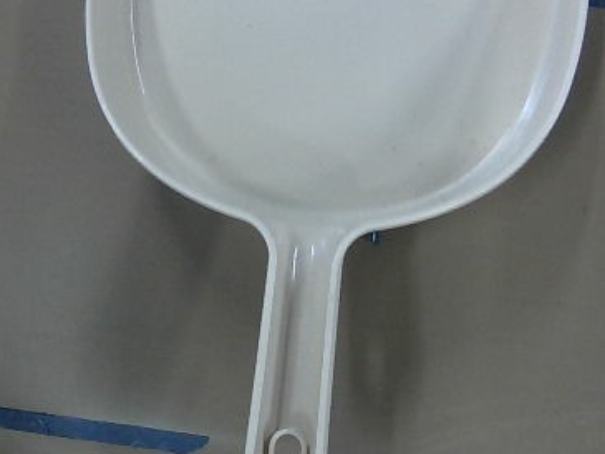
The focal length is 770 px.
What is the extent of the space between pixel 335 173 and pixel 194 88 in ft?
0.269

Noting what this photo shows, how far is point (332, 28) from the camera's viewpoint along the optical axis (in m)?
0.386

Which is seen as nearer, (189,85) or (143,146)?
(143,146)

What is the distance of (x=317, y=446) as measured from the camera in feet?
0.934

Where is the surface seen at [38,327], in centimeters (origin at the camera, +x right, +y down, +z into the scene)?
(-13.0, 5.0, 38.0)

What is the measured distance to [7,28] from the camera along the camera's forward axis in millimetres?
401

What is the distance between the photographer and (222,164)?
0.381 metres

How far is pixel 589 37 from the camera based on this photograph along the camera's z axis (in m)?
0.377

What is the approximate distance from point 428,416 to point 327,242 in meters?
0.107

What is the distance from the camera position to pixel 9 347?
38.0cm

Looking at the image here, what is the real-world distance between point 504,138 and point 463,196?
0.047 m

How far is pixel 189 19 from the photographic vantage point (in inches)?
15.42

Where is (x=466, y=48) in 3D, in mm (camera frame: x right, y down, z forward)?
(80, -86, 379)

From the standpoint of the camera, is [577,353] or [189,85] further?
[189,85]

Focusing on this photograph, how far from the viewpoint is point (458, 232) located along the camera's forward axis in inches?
14.54

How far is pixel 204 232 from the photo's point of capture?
379mm

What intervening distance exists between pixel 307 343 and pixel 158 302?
106mm

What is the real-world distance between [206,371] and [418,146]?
15.0cm

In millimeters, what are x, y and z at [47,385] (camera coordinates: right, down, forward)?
(-125, 78, 376)

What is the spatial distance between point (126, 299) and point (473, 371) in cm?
17.1
